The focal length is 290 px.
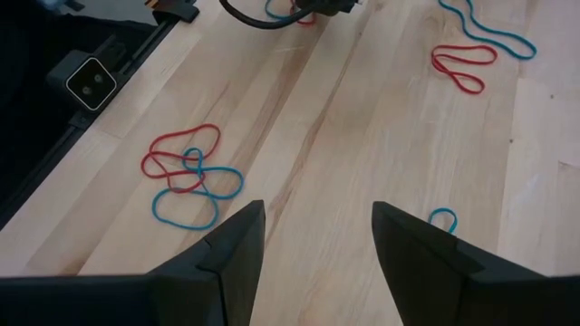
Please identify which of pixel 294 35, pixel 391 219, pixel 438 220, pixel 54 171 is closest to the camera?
pixel 391 219

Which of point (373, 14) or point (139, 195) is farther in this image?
point (373, 14)

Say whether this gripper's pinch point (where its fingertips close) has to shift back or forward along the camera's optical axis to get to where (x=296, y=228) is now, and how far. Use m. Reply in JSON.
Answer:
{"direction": "forward", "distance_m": 0.155}

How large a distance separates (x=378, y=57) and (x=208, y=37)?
212 millimetres

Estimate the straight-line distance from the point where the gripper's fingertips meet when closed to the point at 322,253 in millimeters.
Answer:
158

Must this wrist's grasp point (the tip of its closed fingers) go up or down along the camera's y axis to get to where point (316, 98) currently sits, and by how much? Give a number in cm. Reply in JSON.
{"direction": "up", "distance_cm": 9.2}

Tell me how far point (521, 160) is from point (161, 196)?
1.166 ft

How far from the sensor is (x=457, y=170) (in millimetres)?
287

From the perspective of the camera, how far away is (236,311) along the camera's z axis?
0.244ft

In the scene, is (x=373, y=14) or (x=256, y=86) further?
(x=373, y=14)

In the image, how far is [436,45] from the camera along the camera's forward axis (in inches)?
14.13

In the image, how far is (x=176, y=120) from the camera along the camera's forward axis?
12.41 inches

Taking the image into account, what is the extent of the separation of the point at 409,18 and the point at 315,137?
0.220 meters

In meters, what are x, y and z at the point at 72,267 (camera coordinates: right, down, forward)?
(-0.189, 0.089, 0.251)

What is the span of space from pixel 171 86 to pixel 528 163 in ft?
1.270

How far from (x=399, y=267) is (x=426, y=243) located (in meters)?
0.016

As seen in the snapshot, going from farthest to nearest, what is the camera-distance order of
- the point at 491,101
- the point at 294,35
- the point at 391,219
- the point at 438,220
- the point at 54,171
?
the point at 294,35 > the point at 491,101 > the point at 54,171 > the point at 438,220 > the point at 391,219

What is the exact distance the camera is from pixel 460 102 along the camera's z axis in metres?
0.322

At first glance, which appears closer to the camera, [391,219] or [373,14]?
[391,219]

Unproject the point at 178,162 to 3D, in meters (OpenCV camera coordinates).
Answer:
(-0.112, -0.002, 0.294)

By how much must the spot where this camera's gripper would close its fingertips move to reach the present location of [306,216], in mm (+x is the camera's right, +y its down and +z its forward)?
(4, 29, 160)

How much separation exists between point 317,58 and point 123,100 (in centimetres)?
22.8

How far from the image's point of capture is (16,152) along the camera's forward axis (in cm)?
30.0

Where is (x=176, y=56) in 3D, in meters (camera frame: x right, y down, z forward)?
(-0.139, -0.131, 0.355)

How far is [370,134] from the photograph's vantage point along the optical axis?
306mm

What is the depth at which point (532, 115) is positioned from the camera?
0.314 m

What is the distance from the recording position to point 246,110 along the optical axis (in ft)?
1.050
